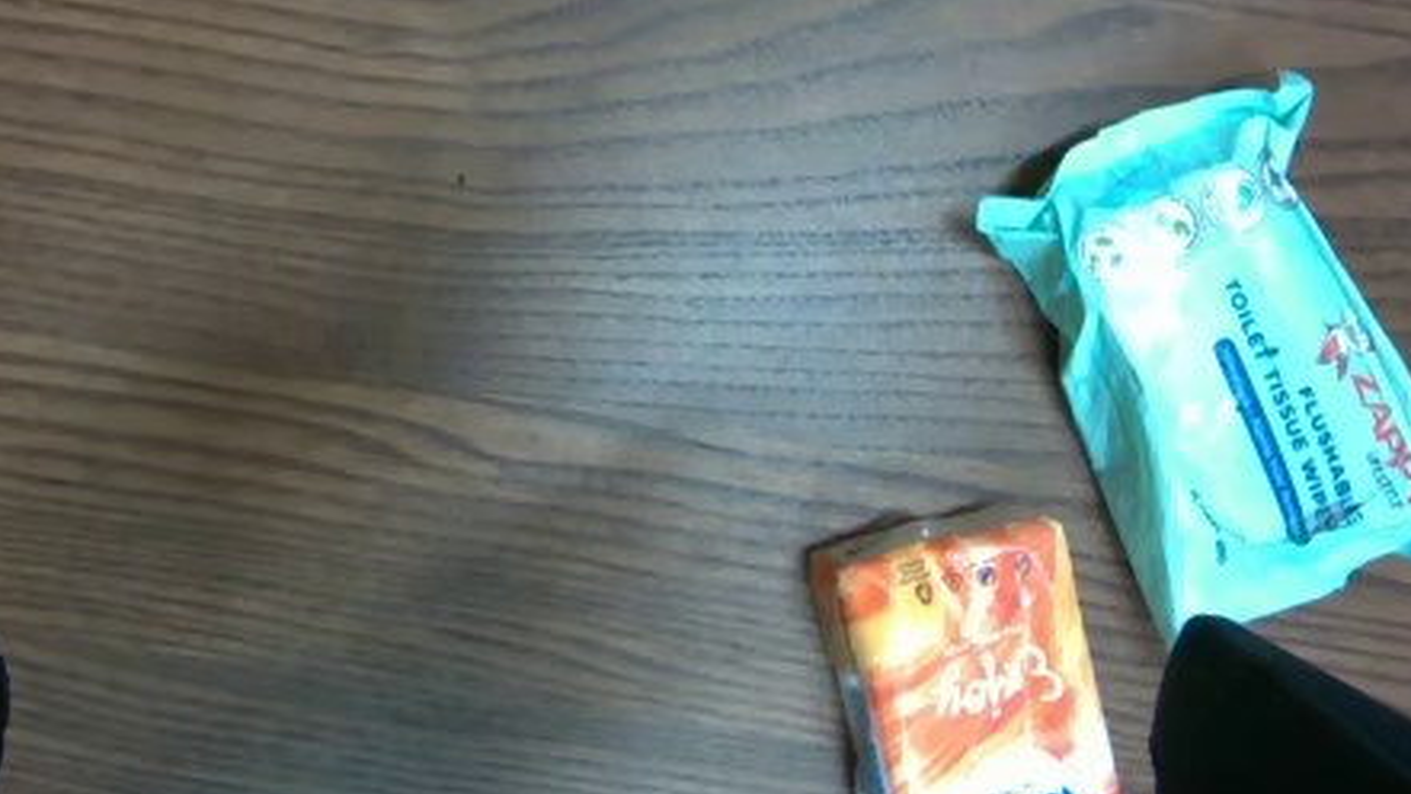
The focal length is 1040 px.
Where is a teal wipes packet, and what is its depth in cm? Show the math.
Pixel: (1259, 424)
Endpoints: (1129, 119), (1322, 593)
Apparent size = sqrt((1322 - 1129)^2 + (593 - 119)^2) = 512 px
Actual size ≈ 11.5 cm
Distance = focal length * actual size / apparent size = 1040 * 11.5 / 512 = 23.4 cm
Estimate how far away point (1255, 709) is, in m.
0.08
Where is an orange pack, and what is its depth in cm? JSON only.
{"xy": [951, 619], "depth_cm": 22.3}
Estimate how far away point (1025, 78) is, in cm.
25.5
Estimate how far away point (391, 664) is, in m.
0.25
